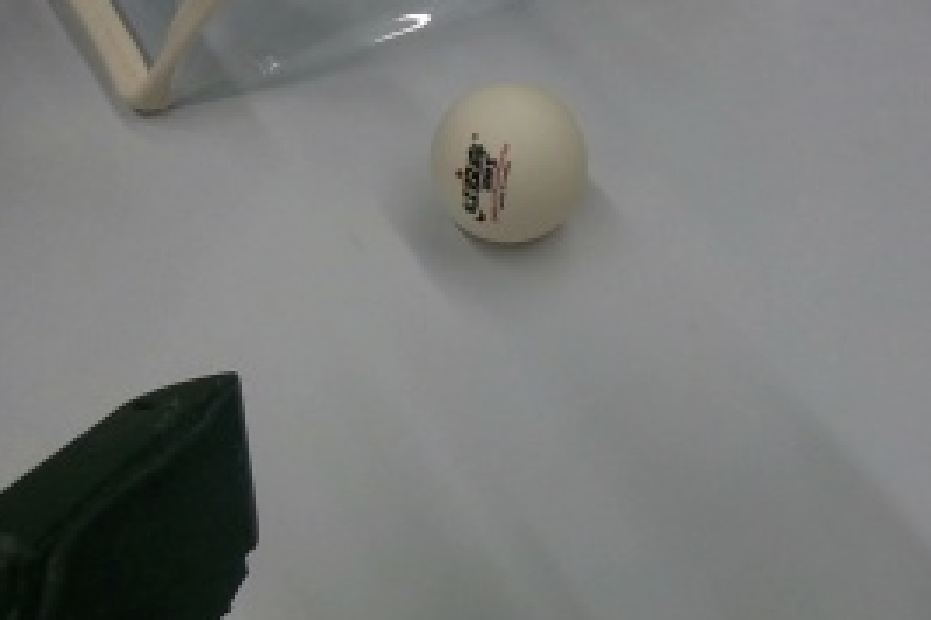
Find the true width of the white ball at pixel (x=509, y=155).
Approx. 37 mm.
Can you tell how far the white ball at pixel (x=509, y=155) is from the camera?
Approx. 176 mm.
